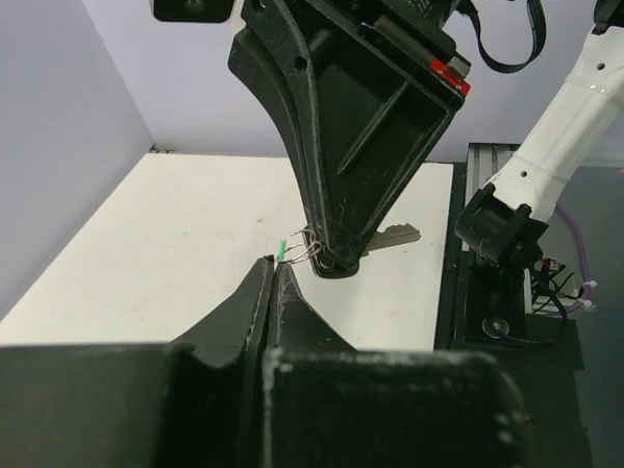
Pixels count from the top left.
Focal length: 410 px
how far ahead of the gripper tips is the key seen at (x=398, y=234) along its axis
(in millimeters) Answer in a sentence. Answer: The approach-axis offset between the TCP and the key seen at (x=398, y=234) is 22 mm.
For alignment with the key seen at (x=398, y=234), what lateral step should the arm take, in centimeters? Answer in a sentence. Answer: The off-center distance of the key seen at (x=398, y=234) from the gripper centerline is 5.0 cm right.
